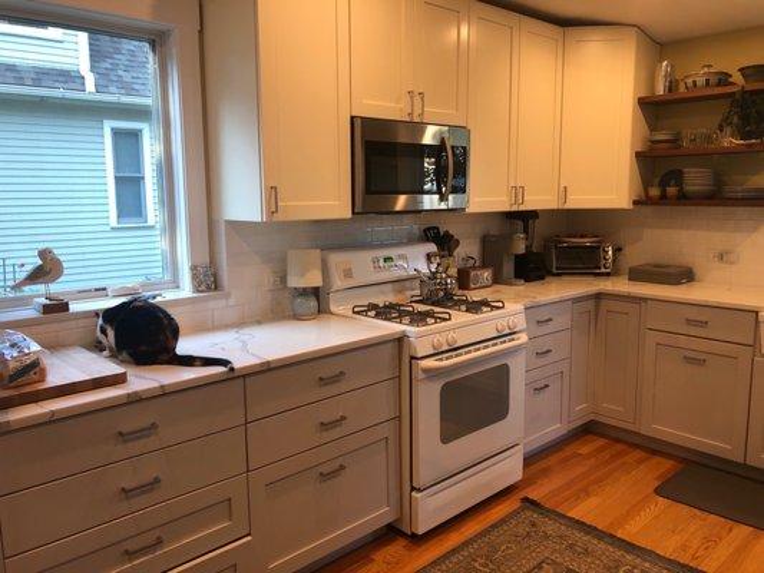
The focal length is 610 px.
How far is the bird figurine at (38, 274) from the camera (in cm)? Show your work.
Opposite edges: (49, 247), (18, 290)
Physical size ≈ 18.9 cm
Size in the image = √((49 - 18)² + (290 - 247)²) = 53 px
Distance = focal length · physical size / size in the image = 610 · 18.9 / 53 = 217.5 cm
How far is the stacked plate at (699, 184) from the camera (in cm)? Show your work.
Opposite edges: (682, 182), (716, 182)
Physical size ≈ 20.3 cm
Size in the image = 716 - 682 = 34 px
Distance = focal length · physical size / size in the image = 610 · 20.3 / 34 = 364.2 cm
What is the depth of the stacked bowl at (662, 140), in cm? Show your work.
Opposite edges: (647, 139), (680, 139)
Physical size ≈ 20.0 cm
Size in the image = 680 - 647 = 33 px
Distance = focal length · physical size / size in the image = 610 · 20.0 / 33 = 369.7 cm
